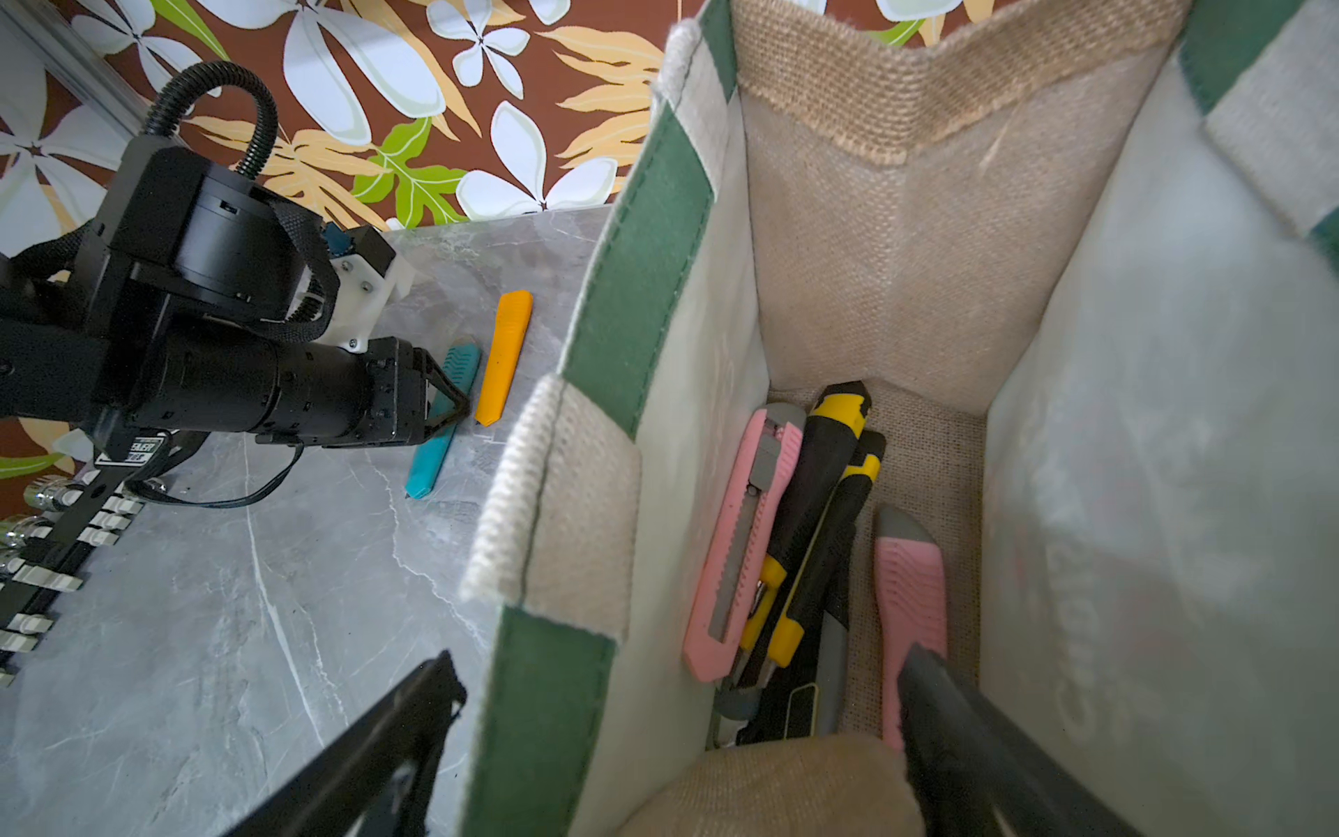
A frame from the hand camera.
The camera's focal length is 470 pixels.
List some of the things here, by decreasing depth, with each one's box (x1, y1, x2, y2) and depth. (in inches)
- orange utility knife: [476, 291, 533, 426], 17.8 in
- pink utility knife: [684, 402, 805, 682], 10.6 in
- pink utility knife: [874, 504, 947, 751], 10.0 in

